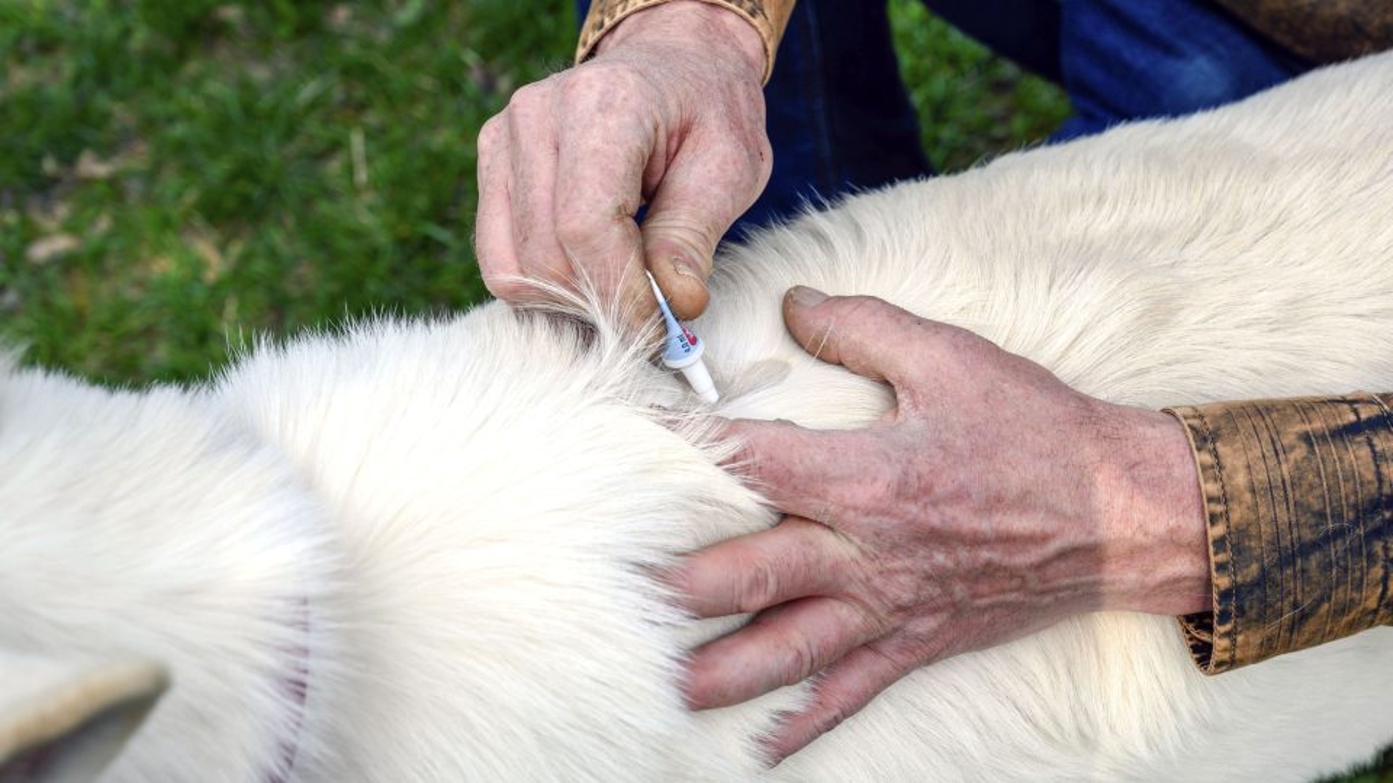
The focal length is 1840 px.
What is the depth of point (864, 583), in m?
0.592
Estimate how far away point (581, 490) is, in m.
0.555
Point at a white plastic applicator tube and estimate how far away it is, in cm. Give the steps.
Location: (684, 350)
Edges: (644, 270), (711, 403)
Size in the image = √((711 − 644)² + (403 − 270)²) = 149 px
True size ≈ 4.8 cm
Depth = focal length × true size ÷ size in the image = 1840 × 4.8 ÷ 149 = 59.3 cm
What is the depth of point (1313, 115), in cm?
68.0
